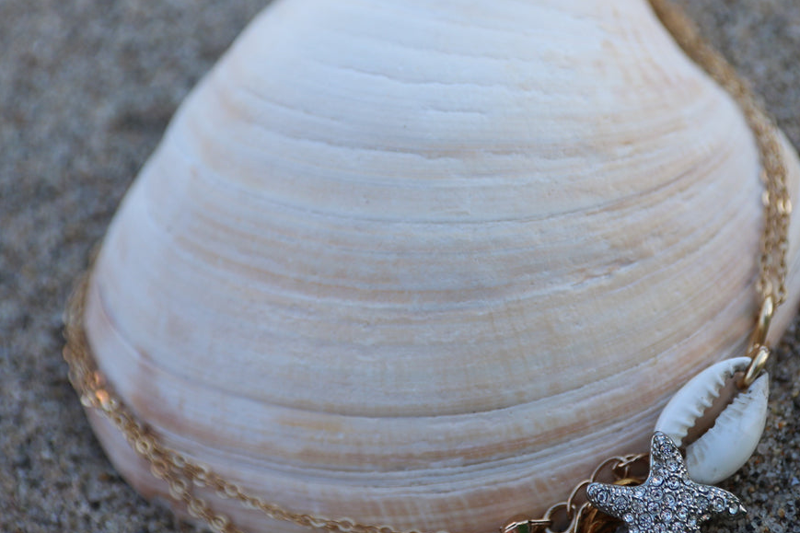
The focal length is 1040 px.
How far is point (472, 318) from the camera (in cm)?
12.6
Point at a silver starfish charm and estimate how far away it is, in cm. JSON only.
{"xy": [665, 514], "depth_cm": 12.5}
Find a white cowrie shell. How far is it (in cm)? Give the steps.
Pixel: (727, 426)
Edge pixels: (698, 482), (737, 358)
Apparent size = √((737 − 698)² + (482 − 358)²) = 130 px
True size ≈ 1.6 cm
Depth = focal length × true size / apparent size = 1040 × 1.6 / 130 = 12.8 cm
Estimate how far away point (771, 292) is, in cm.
13.8
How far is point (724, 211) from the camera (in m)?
0.138
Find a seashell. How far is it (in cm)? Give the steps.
Pixel: (435, 236)
Edge pixels: (106, 448), (701, 71)
Apparent size = √((701 − 106)² + (448 − 71)²) = 704 px
True size ≈ 8.8 cm
Depth = focal length × true size / apparent size = 1040 × 8.8 / 704 = 13.0 cm
